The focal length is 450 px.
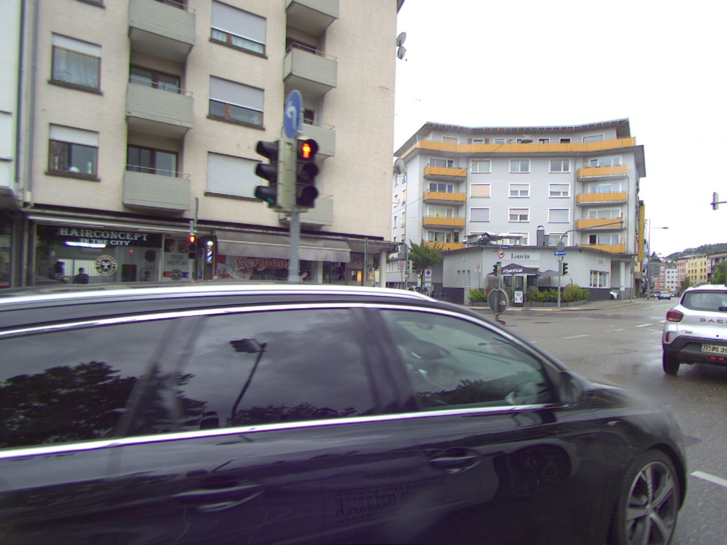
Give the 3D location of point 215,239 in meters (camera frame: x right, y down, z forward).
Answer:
(-5.53, -1.19, 17.05)

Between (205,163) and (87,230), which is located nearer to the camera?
(87,230)

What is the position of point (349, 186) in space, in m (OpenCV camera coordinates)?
(-0.63, -3.83, 20.86)

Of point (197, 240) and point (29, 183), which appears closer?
point (29, 183)

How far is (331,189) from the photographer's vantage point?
2030 centimetres

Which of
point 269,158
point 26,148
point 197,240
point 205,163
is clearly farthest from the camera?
point 197,240

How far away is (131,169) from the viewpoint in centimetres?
1529

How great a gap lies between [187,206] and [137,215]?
69.8 inches

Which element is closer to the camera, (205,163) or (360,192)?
(205,163)

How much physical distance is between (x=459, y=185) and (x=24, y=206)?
4499 cm

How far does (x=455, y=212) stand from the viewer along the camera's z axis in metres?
53.1

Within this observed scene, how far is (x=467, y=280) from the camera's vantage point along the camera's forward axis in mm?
39006

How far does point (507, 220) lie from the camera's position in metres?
51.9

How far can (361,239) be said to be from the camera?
836 inches

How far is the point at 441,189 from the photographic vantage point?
51.3 m

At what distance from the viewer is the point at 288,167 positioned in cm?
584

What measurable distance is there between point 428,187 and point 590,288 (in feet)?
69.0

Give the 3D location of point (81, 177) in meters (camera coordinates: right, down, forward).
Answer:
(-9.44, -3.06, 15.45)

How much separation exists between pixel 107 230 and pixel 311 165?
44.0 feet

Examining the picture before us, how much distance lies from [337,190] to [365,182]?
1.62 meters

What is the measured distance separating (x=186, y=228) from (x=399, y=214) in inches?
1681

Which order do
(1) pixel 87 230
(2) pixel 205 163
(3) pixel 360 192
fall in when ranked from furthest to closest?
(3) pixel 360 192
(2) pixel 205 163
(1) pixel 87 230

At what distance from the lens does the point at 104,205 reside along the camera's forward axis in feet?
52.0
